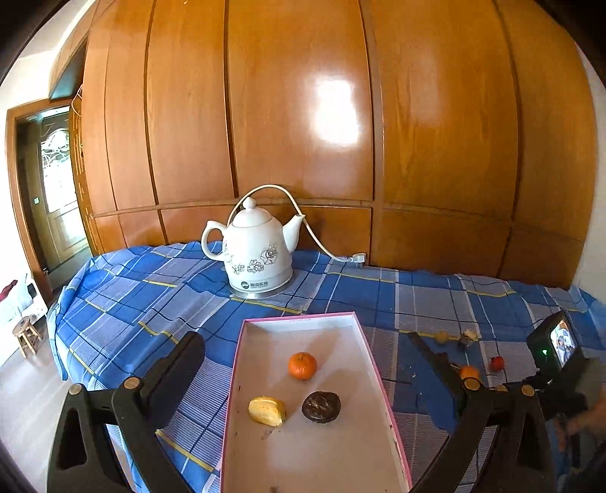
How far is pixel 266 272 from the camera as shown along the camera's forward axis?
0.465 metres

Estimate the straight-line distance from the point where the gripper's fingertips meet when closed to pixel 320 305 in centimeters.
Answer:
32.2

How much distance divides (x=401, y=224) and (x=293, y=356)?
0.411m

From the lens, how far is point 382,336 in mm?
368

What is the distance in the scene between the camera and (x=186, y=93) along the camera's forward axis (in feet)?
1.690

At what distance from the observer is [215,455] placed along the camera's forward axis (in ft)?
0.646

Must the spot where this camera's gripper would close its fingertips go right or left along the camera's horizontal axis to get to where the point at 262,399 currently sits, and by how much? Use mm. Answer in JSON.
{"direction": "left", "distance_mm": 47}

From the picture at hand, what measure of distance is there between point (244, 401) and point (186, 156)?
2.296 feet

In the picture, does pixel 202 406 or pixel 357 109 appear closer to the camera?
pixel 202 406

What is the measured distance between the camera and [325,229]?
0.602 m

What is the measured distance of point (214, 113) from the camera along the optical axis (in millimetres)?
532

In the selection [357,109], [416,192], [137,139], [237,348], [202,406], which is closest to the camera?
[202,406]

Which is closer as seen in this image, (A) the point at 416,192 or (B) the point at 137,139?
(A) the point at 416,192

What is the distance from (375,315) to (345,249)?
9.35 inches

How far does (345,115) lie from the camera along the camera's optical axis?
0.449 meters

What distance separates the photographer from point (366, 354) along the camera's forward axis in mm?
309

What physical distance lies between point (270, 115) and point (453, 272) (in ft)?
2.070

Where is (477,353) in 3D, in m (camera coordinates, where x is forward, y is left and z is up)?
(0.297, -0.307, -0.155)

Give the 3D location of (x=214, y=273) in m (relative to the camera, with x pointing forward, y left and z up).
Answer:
(0.572, 0.222, -0.024)

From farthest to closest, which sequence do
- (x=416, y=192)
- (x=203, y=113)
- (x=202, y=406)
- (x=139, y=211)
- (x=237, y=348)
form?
(x=139, y=211), (x=203, y=113), (x=416, y=192), (x=237, y=348), (x=202, y=406)

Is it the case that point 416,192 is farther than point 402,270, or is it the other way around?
point 402,270

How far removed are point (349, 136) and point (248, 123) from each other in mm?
268

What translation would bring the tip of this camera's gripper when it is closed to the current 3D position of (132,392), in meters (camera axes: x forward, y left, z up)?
(-0.075, 0.058, -0.009)

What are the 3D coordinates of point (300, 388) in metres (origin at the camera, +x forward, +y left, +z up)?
(0.286, 0.001, -0.168)

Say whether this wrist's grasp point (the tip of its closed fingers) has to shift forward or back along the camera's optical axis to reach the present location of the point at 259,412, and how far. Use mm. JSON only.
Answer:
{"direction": "forward", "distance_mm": 105}

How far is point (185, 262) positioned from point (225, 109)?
0.474m

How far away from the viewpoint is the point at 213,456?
195 millimetres
